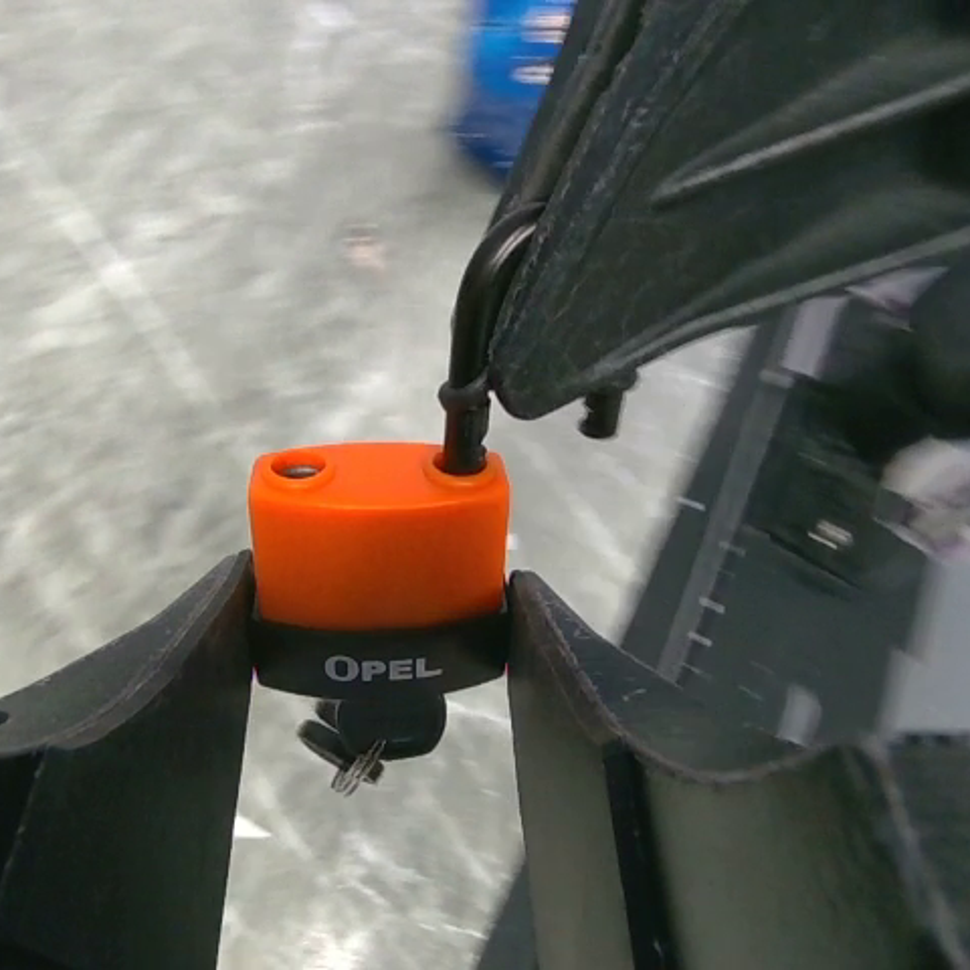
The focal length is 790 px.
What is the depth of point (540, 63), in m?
0.50
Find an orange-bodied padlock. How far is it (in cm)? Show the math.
Position in the image: (372, 540)
Edge pixels: (253, 537), (506, 537)
Apparent span = 506 - 253 = 253 px
Real span ≈ 4.1 cm
Depth = focal length · real span / apparent span = 790 · 4.1 / 253 = 12.8 cm
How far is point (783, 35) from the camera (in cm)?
9.9
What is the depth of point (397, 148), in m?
0.47
